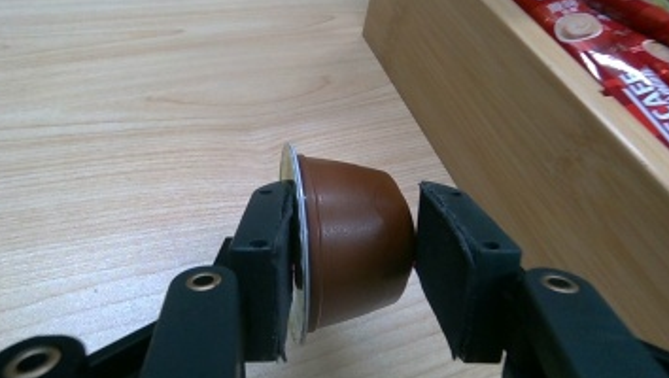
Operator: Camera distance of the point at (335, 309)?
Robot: approximately 9.1 cm
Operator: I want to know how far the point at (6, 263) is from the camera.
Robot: approximately 14.6 cm
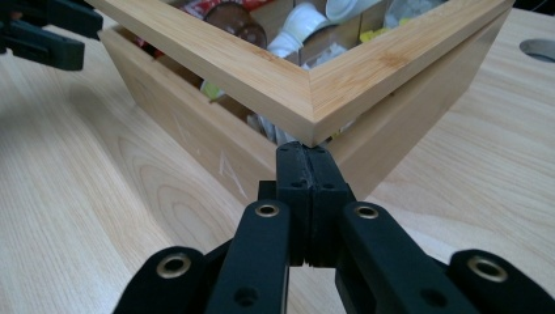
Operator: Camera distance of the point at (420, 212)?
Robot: approximately 18.8 cm
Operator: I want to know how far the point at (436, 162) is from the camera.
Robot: approximately 21.3 cm
